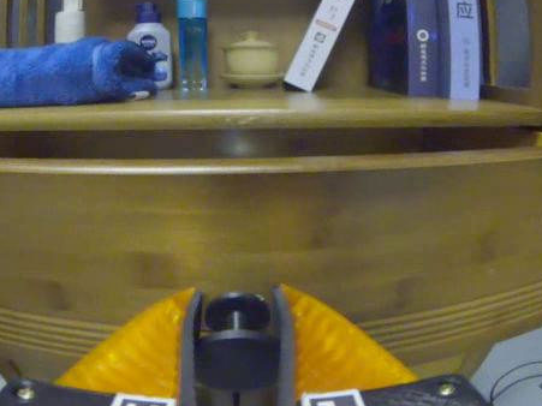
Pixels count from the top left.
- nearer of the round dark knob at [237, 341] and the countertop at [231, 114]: round dark knob
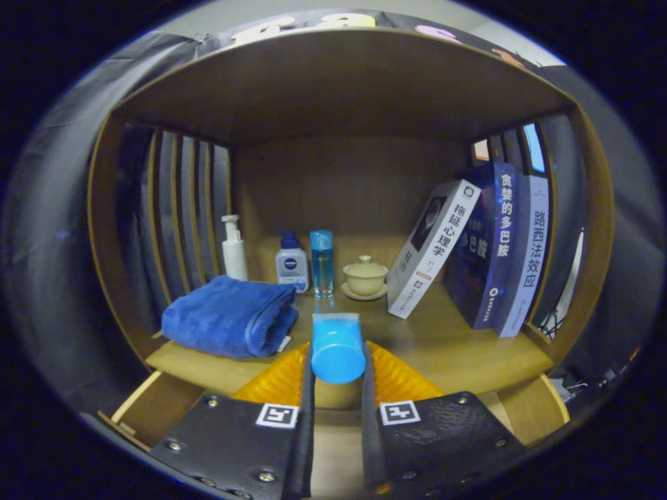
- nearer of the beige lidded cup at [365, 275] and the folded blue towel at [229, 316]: folded blue towel
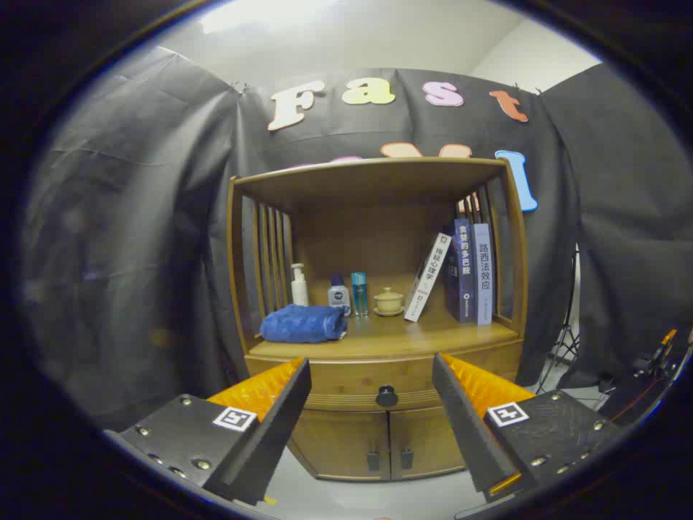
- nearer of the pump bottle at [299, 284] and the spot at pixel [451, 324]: spot at pixel [451, 324]
